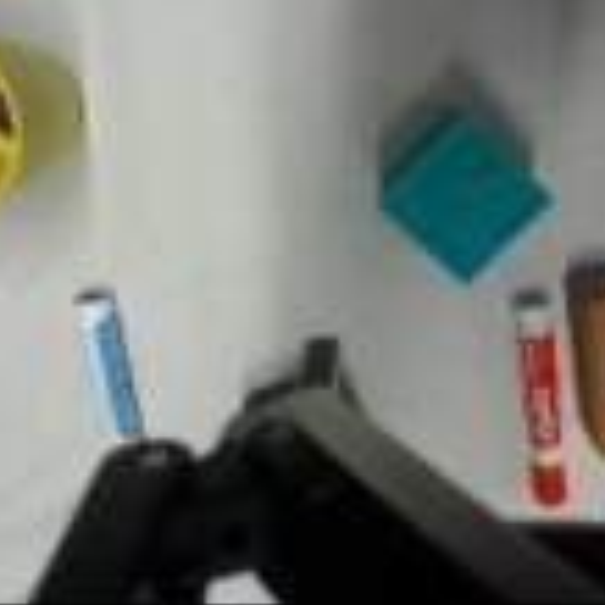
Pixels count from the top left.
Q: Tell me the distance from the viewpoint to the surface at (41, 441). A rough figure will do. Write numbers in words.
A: four hundred fifteen millimetres
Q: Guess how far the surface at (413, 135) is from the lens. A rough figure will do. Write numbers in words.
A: three hundred twenty-seven millimetres
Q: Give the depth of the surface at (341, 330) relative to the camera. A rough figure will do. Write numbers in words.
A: three hundred sixty-nine millimetres
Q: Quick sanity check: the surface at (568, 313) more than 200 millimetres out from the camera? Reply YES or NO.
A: YES
